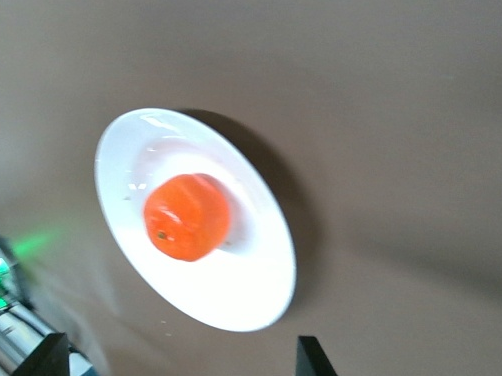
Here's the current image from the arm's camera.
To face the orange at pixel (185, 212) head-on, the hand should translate 8 millimetres to the left and 36 millimetres up.
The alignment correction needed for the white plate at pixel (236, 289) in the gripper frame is 36 millimetres to the right and 43 millimetres down.
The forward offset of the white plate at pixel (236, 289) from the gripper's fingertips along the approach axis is 192 millimetres.
